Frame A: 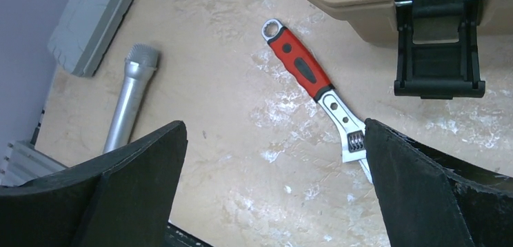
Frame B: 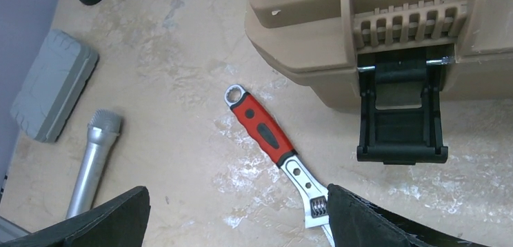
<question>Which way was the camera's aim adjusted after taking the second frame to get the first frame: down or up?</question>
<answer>down</answer>
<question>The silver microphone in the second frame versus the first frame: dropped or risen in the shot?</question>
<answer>dropped</answer>
